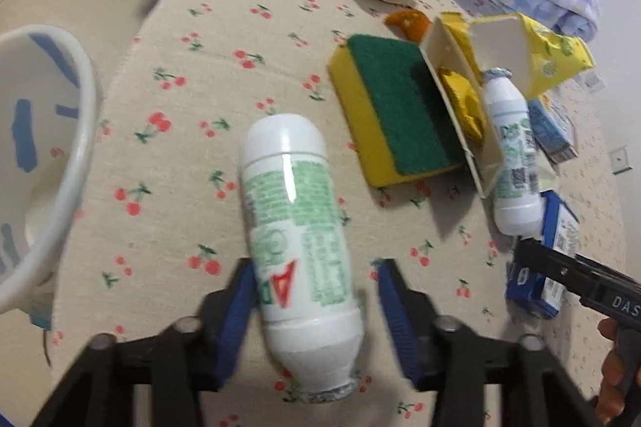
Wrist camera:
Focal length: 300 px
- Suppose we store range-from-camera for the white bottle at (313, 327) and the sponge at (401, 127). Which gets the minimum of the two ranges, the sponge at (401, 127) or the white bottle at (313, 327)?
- The white bottle.
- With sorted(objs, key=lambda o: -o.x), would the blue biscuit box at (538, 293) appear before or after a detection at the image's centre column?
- Before.
